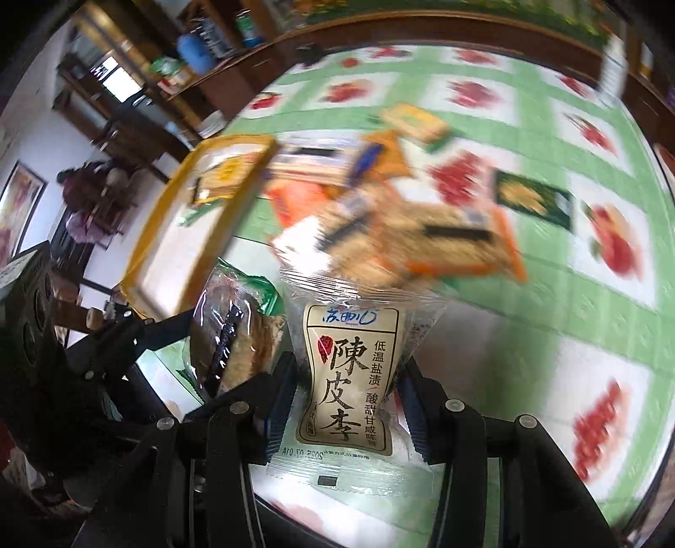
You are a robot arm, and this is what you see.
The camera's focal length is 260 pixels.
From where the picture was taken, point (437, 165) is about 23.6 centimeters away.
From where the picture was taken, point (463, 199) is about 21.6 centimeters away.
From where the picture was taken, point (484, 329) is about 17.7 centimeters away.
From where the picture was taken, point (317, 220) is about 21.2 centimeters away.
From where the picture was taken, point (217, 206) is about 32.4 centimeters away.
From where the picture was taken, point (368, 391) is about 9.3 centimeters away.
